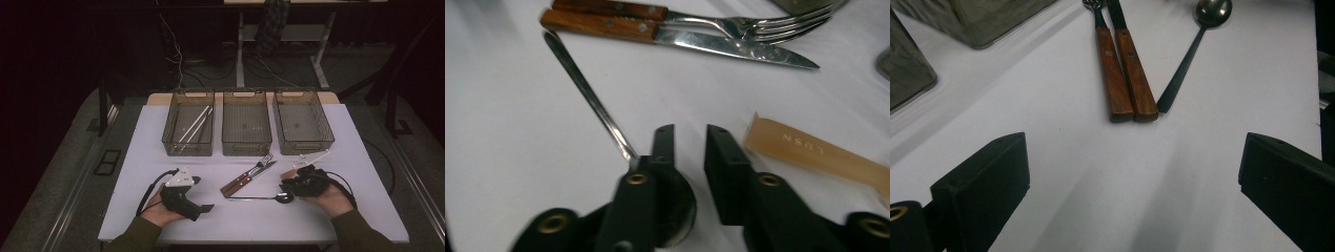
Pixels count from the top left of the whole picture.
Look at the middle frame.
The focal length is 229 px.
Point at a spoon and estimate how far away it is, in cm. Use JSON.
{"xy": [591, 99], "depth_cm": 15.6}
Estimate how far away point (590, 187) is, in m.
0.13
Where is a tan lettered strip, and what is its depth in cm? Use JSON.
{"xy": [812, 152], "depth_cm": 11.1}
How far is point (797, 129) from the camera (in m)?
0.12
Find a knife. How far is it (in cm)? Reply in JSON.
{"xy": [708, 44], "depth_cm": 15.4}
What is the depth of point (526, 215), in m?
0.13
